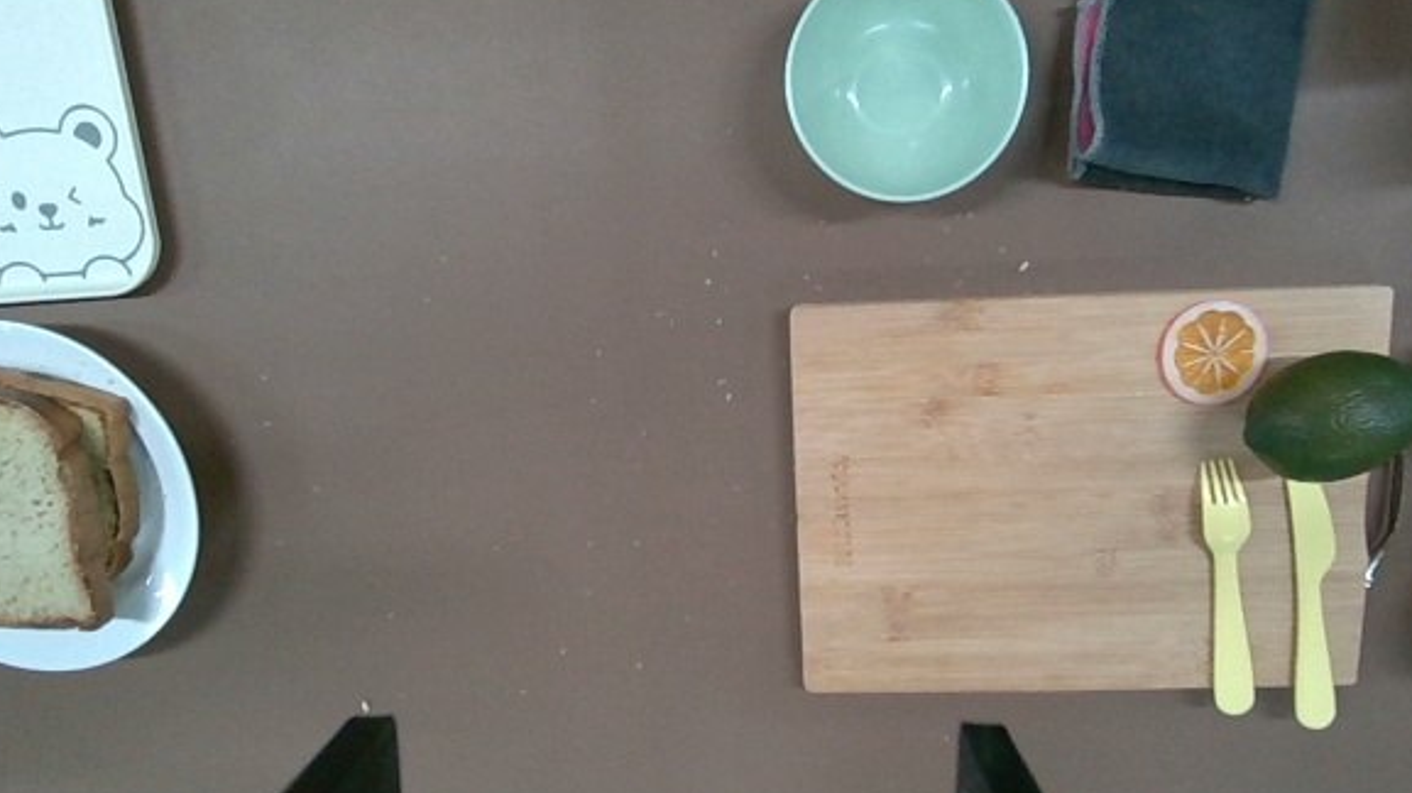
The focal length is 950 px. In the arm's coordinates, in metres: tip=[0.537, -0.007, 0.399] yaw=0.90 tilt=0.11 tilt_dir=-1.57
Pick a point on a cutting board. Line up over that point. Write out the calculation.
Cutting board: at (997, 456)
Where the gripper would land: (782, 377)
Offset right in the picture: about 0.123 m
Offset up in the picture: about -0.043 m
Picture right, in the arm's axes = (cos(yaw), sin(yaw)) = (cos(0.90), sin(0.90)) = (0.622, 0.783)
Picture up, in the arm's axes = (-sin(yaw), cos(yaw)) = (-0.783, 0.622)
Move = offset right * picture right + offset up * picture up = 0.123 * (0.622, 0.783) + (-0.043) * (-0.783, 0.622) = (0.110, 0.070) m
New position = tip + move = (0.537, -0.007) + (0.110, 0.070) = (0.647, 0.063) m
Length of the move = sqrt(0.110^2 + 0.070^2) = 0.130 m
Lined up before the move (within 0.02 m)? 0.130 >= 0.02, so no
